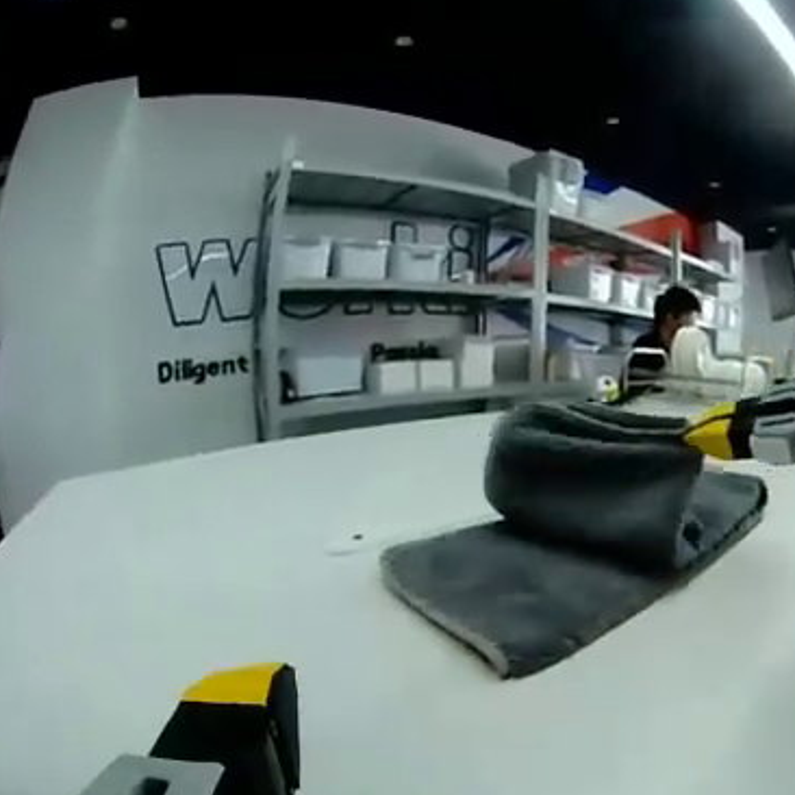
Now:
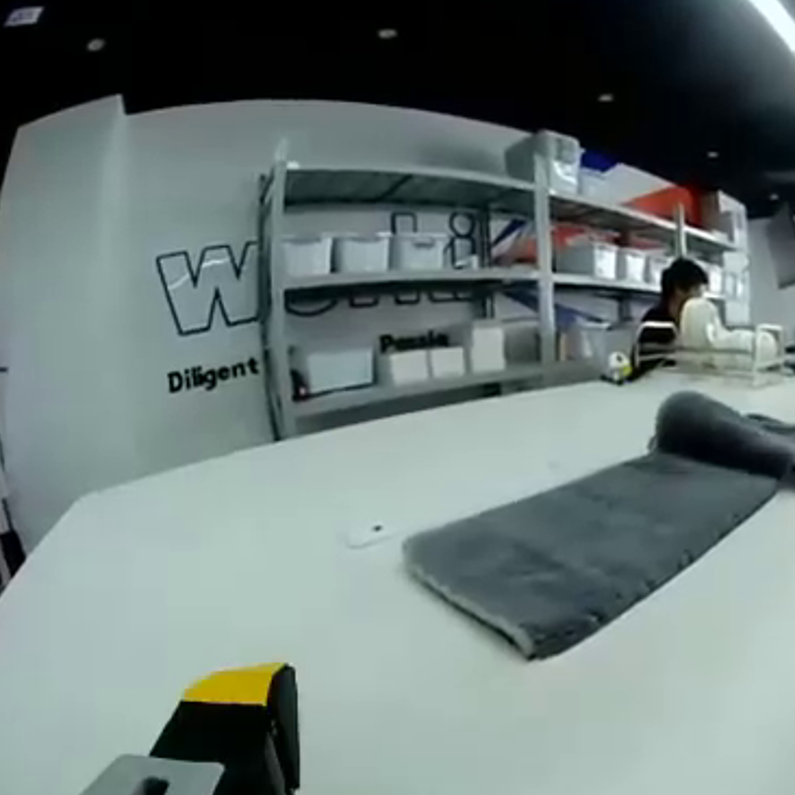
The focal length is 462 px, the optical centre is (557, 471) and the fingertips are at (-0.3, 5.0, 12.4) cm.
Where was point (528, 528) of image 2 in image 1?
[509, 548]
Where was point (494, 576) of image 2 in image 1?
[472, 594]
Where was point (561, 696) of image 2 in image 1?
[539, 715]
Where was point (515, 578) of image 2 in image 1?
[492, 597]
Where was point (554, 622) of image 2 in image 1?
[531, 643]
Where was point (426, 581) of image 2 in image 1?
[402, 594]
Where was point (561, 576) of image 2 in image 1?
[538, 598]
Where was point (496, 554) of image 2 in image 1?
[475, 572]
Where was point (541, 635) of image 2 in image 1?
[517, 655]
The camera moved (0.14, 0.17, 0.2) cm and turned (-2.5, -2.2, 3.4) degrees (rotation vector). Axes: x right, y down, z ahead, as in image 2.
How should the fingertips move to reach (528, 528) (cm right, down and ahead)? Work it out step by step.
Match in image 1: (509, 548)
Lens distortion: small
Without the rotation = (509, 548) rotated by (2.5, 2.2, -3.4) degrees = (531, 529)
Disparity in x = 531 - 528 = 3 px, too small to triangulate
Depth by eye ≈ 36.7 cm
Right of the camera = (x - centre x) * depth / focal length = (528 - 557) * 36.7 / 462 = -2.3 cm
Down from the camera = (y - centre y) * depth / focal length = (528 - 471) * 36.7 / 462 = 4.5 cm
From the fingertips = (right, down, depth) - fingertips = (-2.3, 4.5, 36.7) - (-0.3, 5.0, 12.4) = (-2.0, -0.5, 24.3) cm
Would closing now pinch that exact spot? no
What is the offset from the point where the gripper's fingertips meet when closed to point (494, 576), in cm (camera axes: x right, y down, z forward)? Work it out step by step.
Match in image 1: (472, 594)
Lens distortion: small
Without the rotation = (472, 594) rotated by (2.5, 2.2, -3.4) degrees = (498, 576)
Disparity in x = 498 - 494 = 4 px, too small to triangulate
Depth by eye ≈ 29.2 cm
Right of the camera ≈ -4.1 cm
Down from the camera ≈ 6.8 cm
From the fingertips = (right, down, depth) - fingertips = (-4.1, 6.8, 29.2) - (-0.3, 5.0, 12.4) = (-3.8, 1.8, 16.8) cm
Would closing now pinch that exact spot? no
